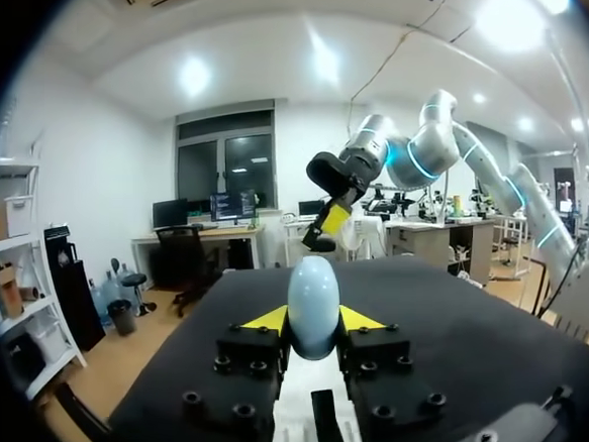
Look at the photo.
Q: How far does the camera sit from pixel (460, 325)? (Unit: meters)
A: 0.24
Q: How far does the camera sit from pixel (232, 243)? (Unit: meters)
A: 2.14
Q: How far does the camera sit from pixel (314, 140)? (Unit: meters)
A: 2.72
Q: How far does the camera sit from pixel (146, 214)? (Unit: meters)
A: 2.31
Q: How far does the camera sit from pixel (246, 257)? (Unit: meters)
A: 2.15
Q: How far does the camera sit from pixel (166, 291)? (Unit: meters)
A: 2.14
